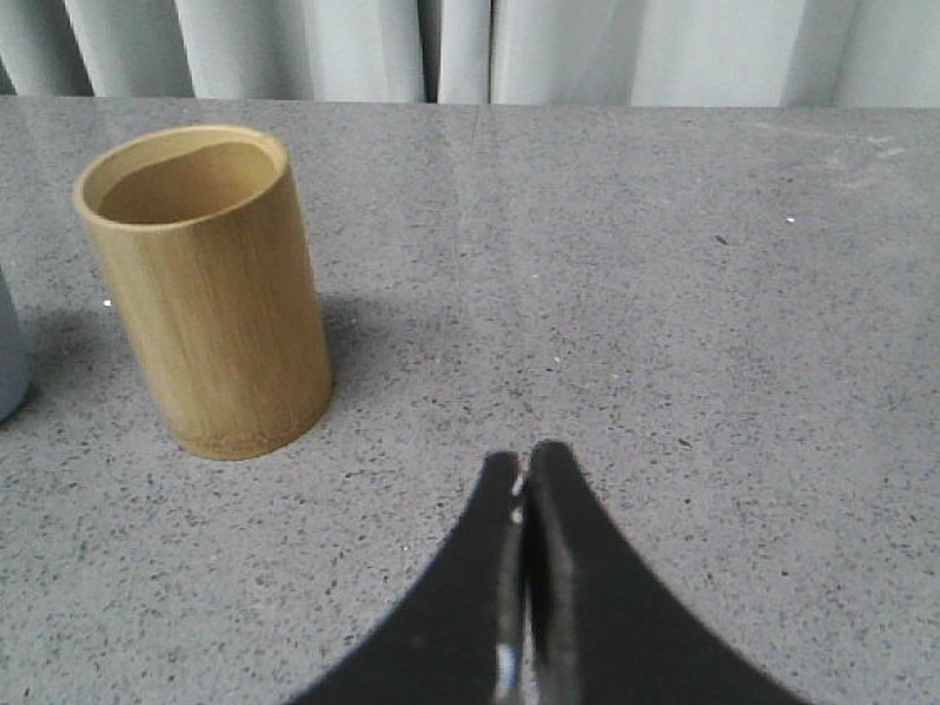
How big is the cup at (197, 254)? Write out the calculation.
True size ≈ 14.7 cm
Opposite edges: (170, 129), (242, 458)
Size in the image = √((242 - 170)² + (458 - 129)²) = 337 px
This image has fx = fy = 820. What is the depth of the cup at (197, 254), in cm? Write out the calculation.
Distance = focal length × true size / size in the image = 820 × 14.7 / 337 = 35.8 cm
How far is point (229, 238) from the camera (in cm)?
30.6
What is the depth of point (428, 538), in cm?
34.1
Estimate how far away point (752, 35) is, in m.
0.638
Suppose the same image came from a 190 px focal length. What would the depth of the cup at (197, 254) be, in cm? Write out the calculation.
Distance = focal length × true size / size in the image = 190 × 14.7 / 337 = 8.3 cm
